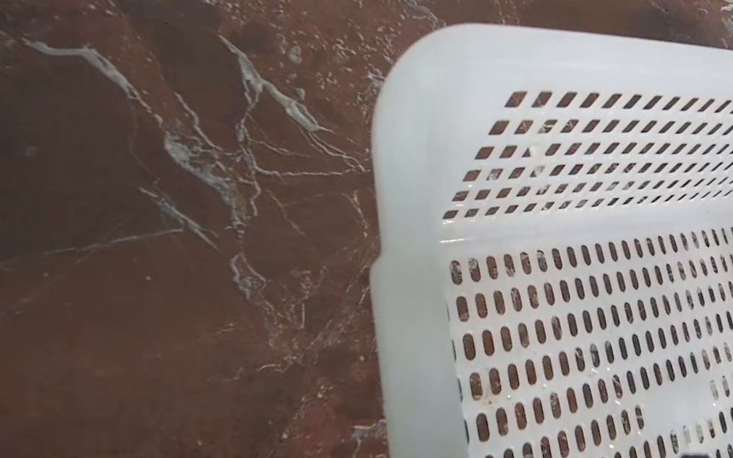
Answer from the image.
distance from the surface at (642, 5) to the surface at (279, 40) is roughly 26.0cm
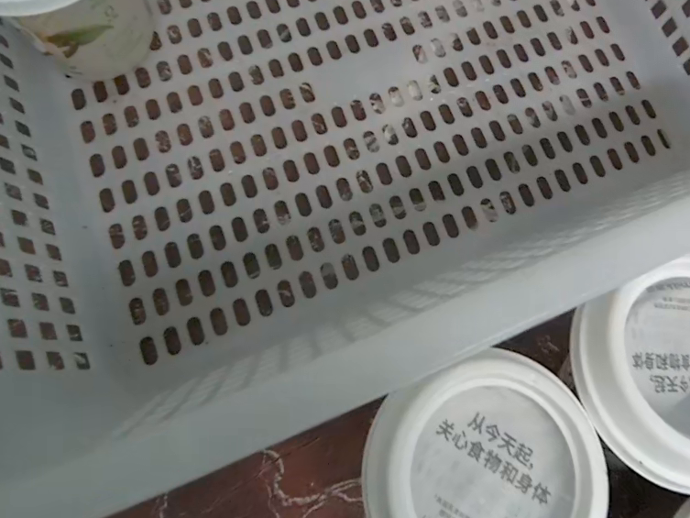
distance from the surface at (370, 70) to the surface at (334, 173) is roughly 5.3cm
